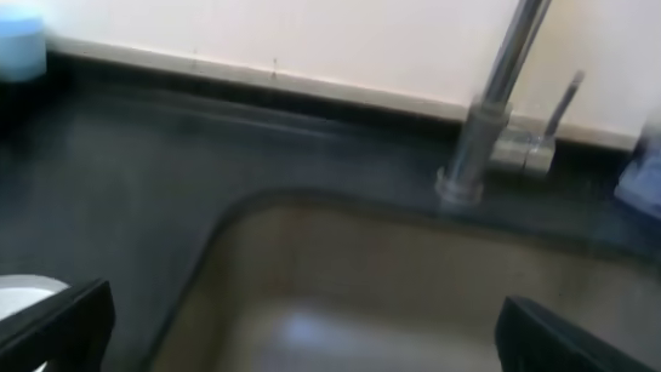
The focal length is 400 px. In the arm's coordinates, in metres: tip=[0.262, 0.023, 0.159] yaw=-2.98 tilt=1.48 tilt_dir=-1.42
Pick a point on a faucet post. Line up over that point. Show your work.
Faucet post: pixel (489, 129)
Where the gripper would land: below the picture
Offset right in the picture ≈ 0.165 m
Offset up in the picture ≈ 0.251 m
Picture right, in the arm's axes = (cos(yaw), sin(yaw)) = (cos(-2.98), sin(-2.98)) = (-0.987, -0.161)
Picture up, in the arm's axes = (-sin(yaw), cos(yaw)) = (0.161, -0.987)
Move = offset right · picture right + offset up · picture up = 0.165 · (-0.987, -0.161) + 0.251 · (0.161, -0.987) = (-0.122, -0.274) m
Goal = tip + move = (0.262, 0.023) + (-0.122, -0.274) = (0.140, -0.251) m
Length of the move = √((-0.122)² + (-0.274)²) = 0.300 m
Lined up before moving (within 0.02 m)? 0.300 ≥ 0.02, so no
